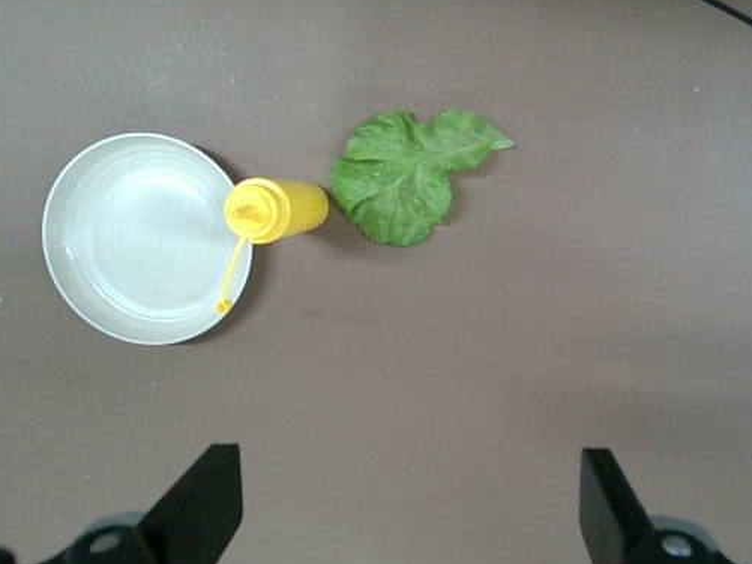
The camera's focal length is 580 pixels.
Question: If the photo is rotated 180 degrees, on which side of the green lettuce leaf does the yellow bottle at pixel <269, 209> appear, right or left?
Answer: right

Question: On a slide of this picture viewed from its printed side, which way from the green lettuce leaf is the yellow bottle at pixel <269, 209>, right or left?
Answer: left

